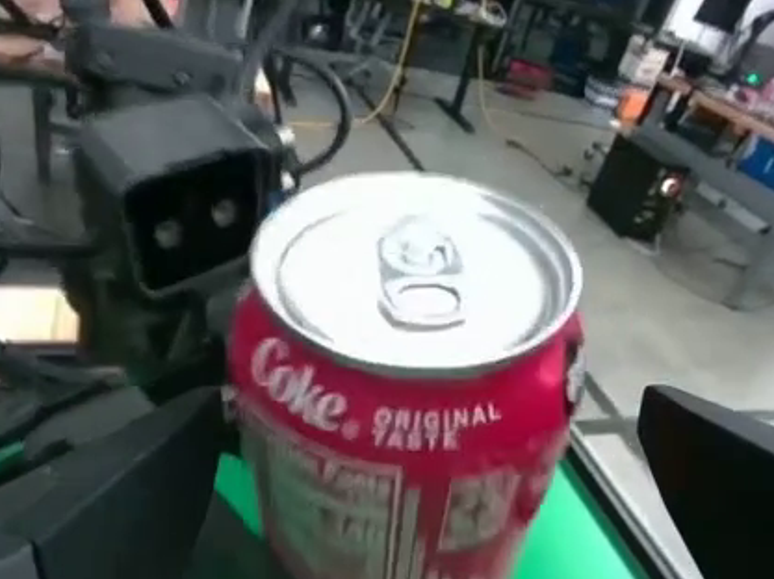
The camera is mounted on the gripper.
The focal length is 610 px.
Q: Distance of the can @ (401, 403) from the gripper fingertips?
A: 1.5 cm.
